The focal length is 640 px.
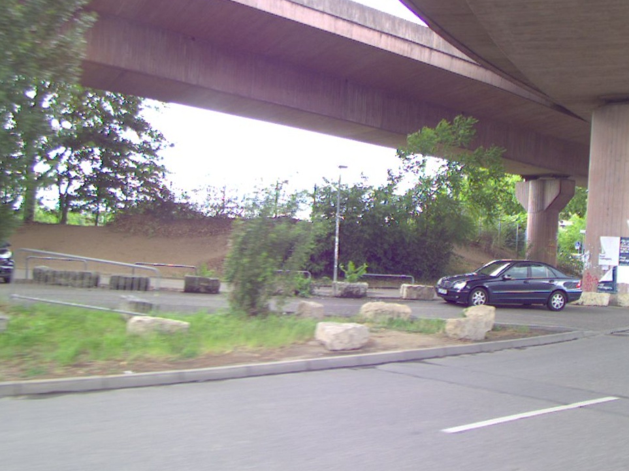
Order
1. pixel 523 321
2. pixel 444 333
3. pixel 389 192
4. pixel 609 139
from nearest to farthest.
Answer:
pixel 444 333 → pixel 523 321 → pixel 609 139 → pixel 389 192

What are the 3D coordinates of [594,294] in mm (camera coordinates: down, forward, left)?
(1952, 22029, -9608)

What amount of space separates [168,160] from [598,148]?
17.9 meters

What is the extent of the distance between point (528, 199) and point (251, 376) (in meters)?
38.0

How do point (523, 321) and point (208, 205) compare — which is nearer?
point (523, 321)

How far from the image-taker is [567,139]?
1648 inches

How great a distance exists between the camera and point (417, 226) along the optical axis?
27644mm

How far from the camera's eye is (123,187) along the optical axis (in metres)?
29.7

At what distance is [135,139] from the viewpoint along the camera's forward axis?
3448 centimetres

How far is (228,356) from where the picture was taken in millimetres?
9577

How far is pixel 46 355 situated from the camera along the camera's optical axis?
8560 mm

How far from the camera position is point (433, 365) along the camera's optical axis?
9.71m

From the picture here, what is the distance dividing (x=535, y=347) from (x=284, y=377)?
5.71 metres

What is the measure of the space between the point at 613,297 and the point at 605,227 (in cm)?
259

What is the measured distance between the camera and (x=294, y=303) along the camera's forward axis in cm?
1609

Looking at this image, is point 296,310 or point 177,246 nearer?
point 296,310

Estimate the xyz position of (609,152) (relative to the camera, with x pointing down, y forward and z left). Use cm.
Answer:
(-289, 2368, -1076)

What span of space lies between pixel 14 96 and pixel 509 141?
33.3 m

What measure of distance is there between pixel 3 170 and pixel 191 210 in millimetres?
20099

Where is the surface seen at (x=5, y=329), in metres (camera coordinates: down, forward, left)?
(1.34, 9.36, 4.52)

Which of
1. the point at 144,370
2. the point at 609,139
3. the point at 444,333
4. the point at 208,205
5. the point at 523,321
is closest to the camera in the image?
the point at 144,370

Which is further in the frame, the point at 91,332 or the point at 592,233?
the point at 592,233

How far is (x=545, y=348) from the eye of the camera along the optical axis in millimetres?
12028
